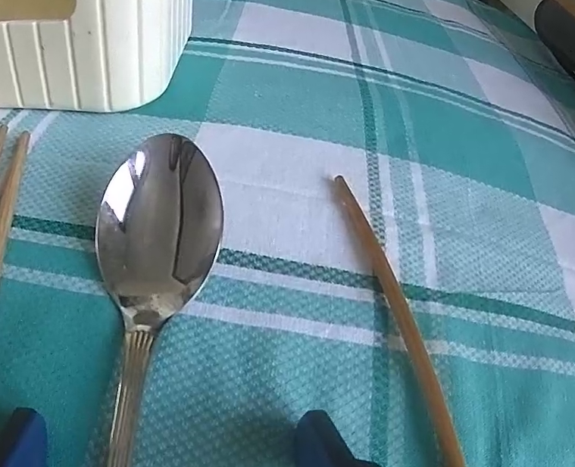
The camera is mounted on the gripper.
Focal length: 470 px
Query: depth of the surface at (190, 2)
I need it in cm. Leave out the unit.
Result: 24.7
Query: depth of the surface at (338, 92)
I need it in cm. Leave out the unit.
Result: 25.0
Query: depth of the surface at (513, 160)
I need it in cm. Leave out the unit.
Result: 24.7
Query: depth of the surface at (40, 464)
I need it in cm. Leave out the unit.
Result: 9.2
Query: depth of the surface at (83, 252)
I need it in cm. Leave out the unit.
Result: 14.5
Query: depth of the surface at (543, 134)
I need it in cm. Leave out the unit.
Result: 28.7
